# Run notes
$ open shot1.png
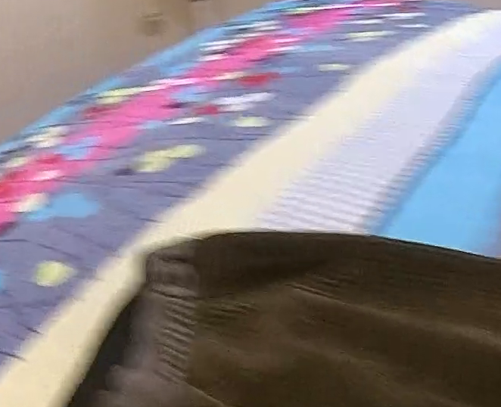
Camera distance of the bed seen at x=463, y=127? 679 mm
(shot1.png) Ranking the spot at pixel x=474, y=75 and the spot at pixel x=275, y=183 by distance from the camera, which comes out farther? the spot at pixel x=474, y=75
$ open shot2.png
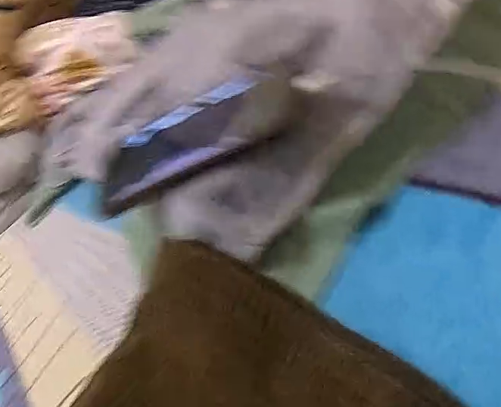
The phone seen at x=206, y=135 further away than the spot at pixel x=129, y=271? no
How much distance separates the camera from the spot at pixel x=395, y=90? 326 mm
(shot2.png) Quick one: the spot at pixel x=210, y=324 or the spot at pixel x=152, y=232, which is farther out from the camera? the spot at pixel x=152, y=232
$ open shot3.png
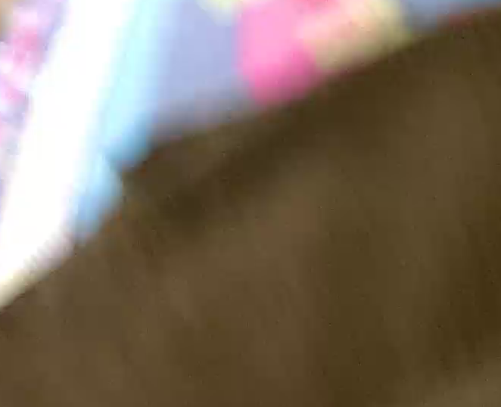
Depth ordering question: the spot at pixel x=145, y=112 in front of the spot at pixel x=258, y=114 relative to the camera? no
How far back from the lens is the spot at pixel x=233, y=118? 320 mm
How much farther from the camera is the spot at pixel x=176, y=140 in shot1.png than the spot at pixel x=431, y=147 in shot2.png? 403 mm
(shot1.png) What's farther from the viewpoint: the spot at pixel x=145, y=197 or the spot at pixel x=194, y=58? the spot at pixel x=194, y=58
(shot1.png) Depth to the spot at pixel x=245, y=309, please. 399 mm
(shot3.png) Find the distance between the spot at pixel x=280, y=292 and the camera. 269 mm
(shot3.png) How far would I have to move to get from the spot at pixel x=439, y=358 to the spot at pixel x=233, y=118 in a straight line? 178 mm
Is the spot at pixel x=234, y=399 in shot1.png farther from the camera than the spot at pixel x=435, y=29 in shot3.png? yes
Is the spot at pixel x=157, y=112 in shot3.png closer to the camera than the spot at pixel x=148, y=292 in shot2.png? no
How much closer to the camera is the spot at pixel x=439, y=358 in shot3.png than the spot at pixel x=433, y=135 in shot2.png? 130 mm
